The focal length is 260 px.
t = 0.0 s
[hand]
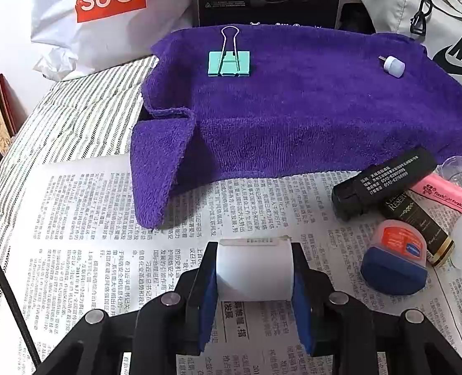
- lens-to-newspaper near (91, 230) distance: 136 millimeters
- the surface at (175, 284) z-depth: 118 millimeters
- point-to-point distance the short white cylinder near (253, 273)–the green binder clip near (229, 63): 208 millimeters
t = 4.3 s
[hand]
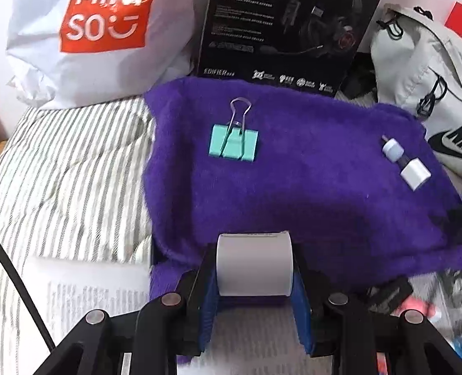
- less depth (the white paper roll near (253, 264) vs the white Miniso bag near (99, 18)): the white paper roll
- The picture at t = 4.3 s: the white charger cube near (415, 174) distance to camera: 243 millimeters
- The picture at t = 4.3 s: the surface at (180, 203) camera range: 183 millimeters
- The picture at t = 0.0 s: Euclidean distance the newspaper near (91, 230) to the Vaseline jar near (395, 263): 165 millimeters
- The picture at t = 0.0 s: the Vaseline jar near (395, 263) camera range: 97 millimeters
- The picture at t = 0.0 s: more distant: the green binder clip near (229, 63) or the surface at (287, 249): the green binder clip near (229, 63)
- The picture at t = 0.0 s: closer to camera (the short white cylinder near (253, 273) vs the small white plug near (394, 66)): the short white cylinder
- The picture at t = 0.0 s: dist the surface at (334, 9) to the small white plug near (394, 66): 140 millimeters
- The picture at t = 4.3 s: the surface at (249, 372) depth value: 131 millimeters
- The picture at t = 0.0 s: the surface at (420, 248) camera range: 101 millimeters
